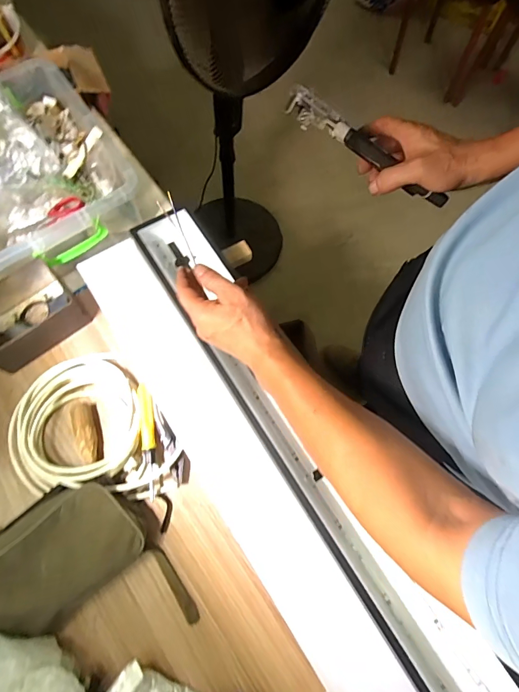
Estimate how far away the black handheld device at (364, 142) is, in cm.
44.3
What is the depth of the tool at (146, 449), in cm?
53.7
